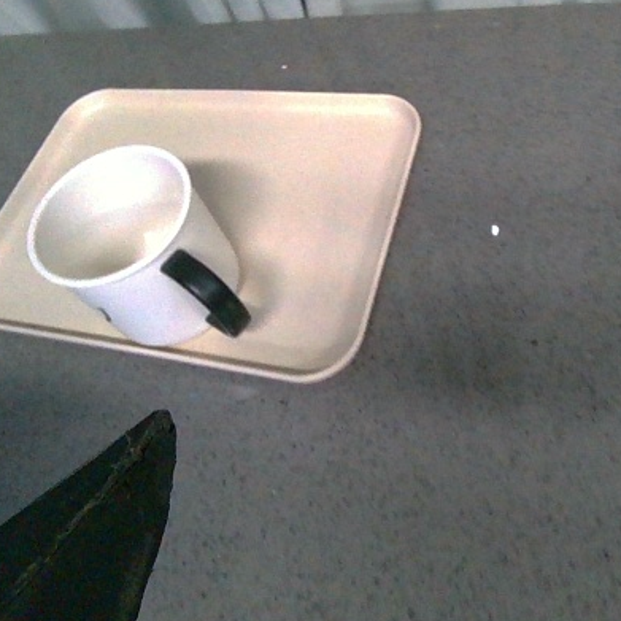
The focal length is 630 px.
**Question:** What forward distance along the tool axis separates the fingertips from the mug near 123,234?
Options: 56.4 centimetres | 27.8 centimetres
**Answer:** 27.8 centimetres

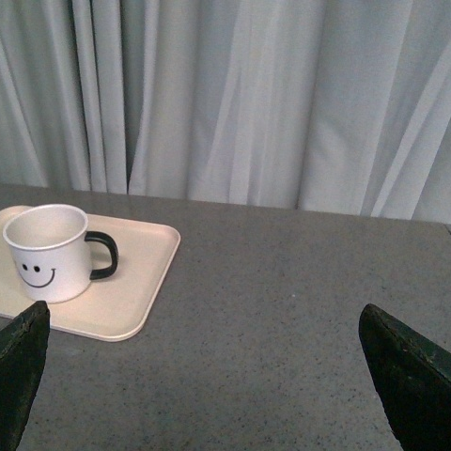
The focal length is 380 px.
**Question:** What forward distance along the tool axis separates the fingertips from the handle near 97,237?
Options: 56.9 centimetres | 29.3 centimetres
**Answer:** 29.3 centimetres

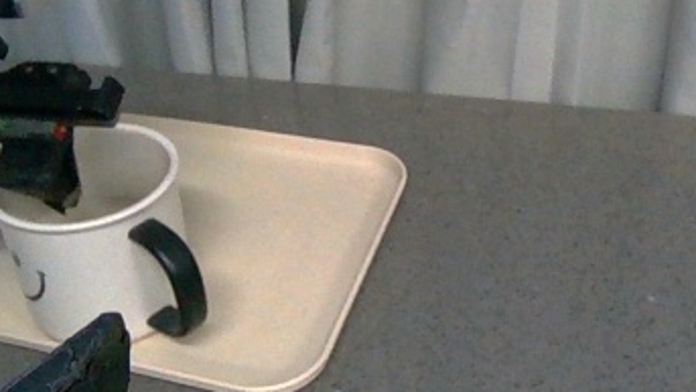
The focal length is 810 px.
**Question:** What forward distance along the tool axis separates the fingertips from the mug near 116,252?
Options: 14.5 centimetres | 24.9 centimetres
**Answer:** 24.9 centimetres

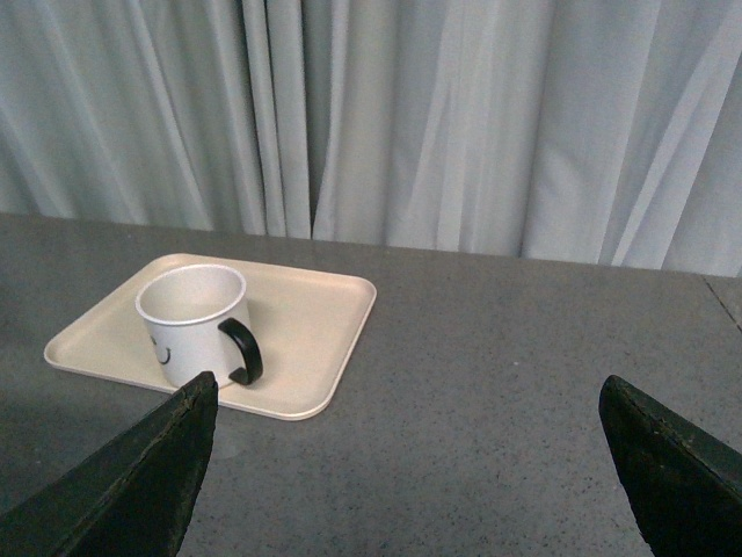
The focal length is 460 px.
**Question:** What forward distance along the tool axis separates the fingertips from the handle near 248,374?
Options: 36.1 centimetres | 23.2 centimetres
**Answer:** 23.2 centimetres

